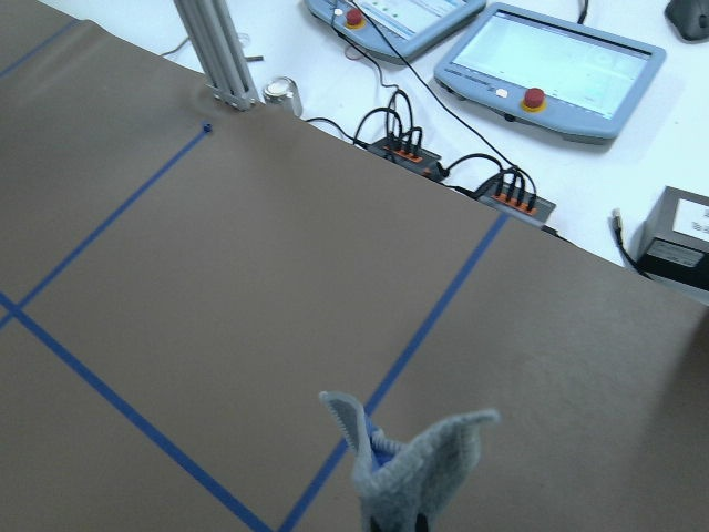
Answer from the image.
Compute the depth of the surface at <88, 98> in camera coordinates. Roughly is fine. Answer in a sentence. In camera coordinates, the surface at <88, 98> has a depth of 32 inches.
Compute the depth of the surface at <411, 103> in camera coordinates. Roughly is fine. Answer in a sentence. In camera coordinates, the surface at <411, 103> has a depth of 32 inches.
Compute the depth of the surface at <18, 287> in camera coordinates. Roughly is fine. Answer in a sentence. In camera coordinates, the surface at <18, 287> has a depth of 25 inches.
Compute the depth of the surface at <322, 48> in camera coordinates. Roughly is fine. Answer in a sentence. In camera coordinates, the surface at <322, 48> has a depth of 36 inches.
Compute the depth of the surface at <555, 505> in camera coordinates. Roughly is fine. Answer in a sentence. In camera coordinates, the surface at <555, 505> has a depth of 17 inches.
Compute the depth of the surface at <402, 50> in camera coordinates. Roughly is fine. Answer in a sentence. In camera coordinates, the surface at <402, 50> has a depth of 33 inches.
